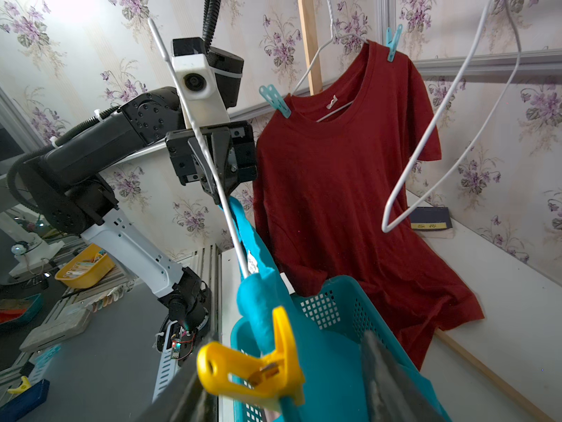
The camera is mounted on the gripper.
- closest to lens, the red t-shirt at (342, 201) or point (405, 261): The red t-shirt at (342, 201)
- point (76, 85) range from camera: 62.0 cm
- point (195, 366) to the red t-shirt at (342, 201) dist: 42.0 cm
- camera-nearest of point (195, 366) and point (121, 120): Point (195, 366)
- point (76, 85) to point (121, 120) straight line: 44.6 cm
